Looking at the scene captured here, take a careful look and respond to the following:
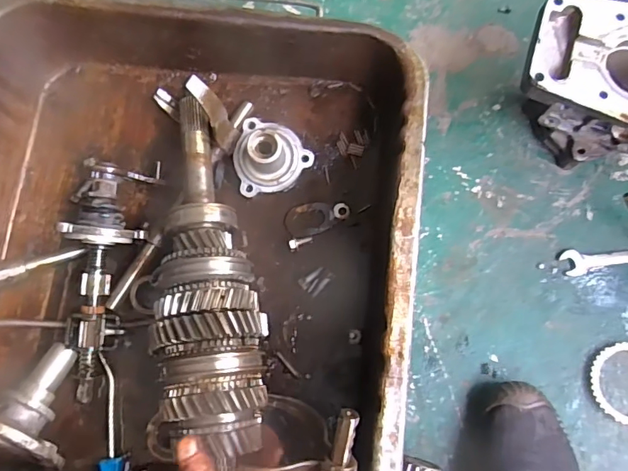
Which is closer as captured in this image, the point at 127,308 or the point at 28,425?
the point at 28,425

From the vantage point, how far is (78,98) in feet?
1.771

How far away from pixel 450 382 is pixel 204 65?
428mm

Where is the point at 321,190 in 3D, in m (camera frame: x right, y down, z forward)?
(0.007, -0.048, 0.517)

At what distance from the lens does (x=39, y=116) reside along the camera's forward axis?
532mm

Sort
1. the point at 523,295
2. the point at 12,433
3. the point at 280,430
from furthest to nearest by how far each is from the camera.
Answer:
1. the point at 523,295
2. the point at 280,430
3. the point at 12,433

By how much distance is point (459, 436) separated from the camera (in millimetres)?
474

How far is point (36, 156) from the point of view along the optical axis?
524 millimetres

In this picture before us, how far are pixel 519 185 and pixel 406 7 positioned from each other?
244mm

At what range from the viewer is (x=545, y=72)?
0.434 meters

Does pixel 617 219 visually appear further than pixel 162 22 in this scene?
Yes

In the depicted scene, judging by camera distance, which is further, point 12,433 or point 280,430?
point 280,430

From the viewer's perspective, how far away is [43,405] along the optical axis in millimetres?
435

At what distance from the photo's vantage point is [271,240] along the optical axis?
20.28 inches

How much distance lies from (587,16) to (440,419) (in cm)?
39.9

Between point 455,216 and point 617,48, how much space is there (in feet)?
0.683

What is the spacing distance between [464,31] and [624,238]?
0.293 meters

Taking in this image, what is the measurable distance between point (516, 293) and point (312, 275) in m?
0.213

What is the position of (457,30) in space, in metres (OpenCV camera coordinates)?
(0.170, -0.244, 0.585)

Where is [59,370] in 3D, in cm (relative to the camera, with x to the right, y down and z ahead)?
(-24.4, 12.9, 45.3)

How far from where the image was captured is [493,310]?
502 mm

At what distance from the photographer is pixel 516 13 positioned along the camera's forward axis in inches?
22.71

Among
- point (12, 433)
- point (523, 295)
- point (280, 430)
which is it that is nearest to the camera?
point (12, 433)
